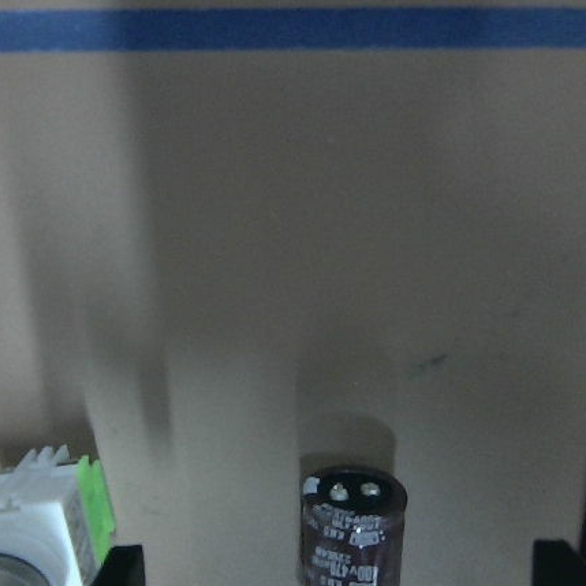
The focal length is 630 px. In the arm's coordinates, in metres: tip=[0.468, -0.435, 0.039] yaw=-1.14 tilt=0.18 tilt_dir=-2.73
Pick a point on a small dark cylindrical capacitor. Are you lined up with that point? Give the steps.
Small dark cylindrical capacitor: pixel (354, 506)
Going straight down, the gripper lands at: (327, 514)
Gap right in the picture ≈ 0.008 m
Gap up in the picture ≈ 0.002 m
Picture right, in the arm's axes = (cos(yaw), sin(yaw)) = (cos(-1.14), sin(-1.14)) = (0.418, -0.909)
Picture up, in the arm's axes = (-sin(yaw), cos(yaw)) = (0.909, 0.418)
Move = gap right × picture right + gap up × picture up = 0.008 × (0.418, -0.909) + 0.002 × (0.909, 0.418) = (0.005, -0.006) m
Target = tip + move = (0.468, -0.435) + (0.005, -0.006) = (0.473, -0.441) m
Length of the move = √(0.005² + (-0.006)²) = 0.008 m
Lined up (within 0.02 m)? 0.008 < 0.02, so yes
